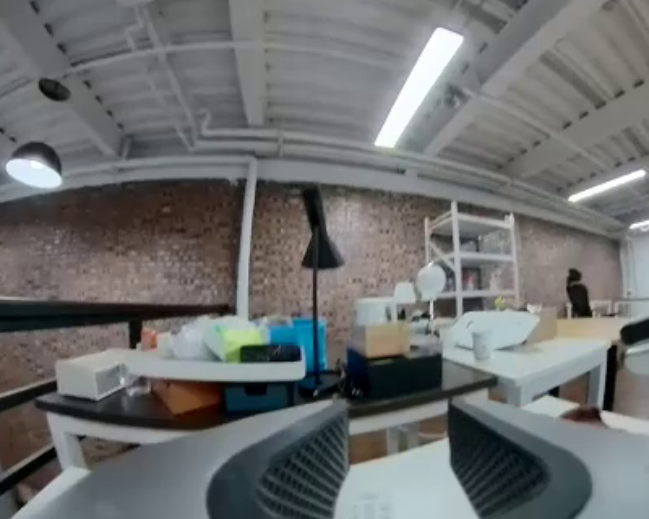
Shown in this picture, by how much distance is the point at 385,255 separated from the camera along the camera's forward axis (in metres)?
2.846

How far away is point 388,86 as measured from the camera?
210.0cm

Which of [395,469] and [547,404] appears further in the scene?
[547,404]

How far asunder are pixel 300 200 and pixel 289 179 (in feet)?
0.937

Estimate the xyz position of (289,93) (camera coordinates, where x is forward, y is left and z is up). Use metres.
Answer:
(2.313, 0.414, 1.651)

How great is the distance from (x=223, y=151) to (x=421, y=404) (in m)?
3.183

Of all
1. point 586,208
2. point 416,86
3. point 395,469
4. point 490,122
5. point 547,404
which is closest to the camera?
point 395,469

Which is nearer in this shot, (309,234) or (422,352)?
(422,352)

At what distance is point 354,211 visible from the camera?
2.911 meters

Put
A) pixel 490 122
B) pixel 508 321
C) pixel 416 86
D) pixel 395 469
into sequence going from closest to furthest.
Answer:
pixel 395 469
pixel 508 321
pixel 416 86
pixel 490 122

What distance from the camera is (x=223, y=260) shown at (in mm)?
2697

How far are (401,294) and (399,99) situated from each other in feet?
5.014

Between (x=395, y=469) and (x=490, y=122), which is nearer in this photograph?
(x=395, y=469)

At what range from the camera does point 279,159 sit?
2.919 meters

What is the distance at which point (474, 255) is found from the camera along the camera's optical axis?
2313 mm

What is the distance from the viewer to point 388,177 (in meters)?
3.027

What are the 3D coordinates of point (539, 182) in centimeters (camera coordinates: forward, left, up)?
(318.4, -361.8, 147.5)

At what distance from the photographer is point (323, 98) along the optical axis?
235.3 cm

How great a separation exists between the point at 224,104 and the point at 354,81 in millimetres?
1351

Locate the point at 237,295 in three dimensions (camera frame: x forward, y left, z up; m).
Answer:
(2.494, 0.874, -0.352)

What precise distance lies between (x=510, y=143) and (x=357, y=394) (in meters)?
3.540

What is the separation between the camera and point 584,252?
341.3 cm

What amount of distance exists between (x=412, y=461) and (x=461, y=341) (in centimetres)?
81.8
